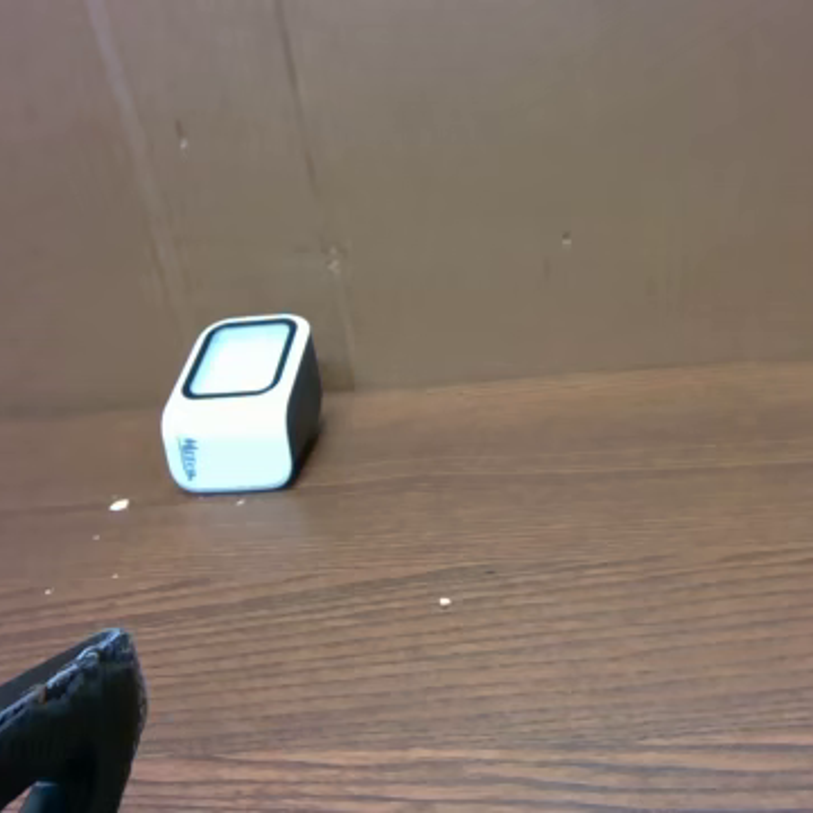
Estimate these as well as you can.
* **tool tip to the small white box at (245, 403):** 437 millimetres
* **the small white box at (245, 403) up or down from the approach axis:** down
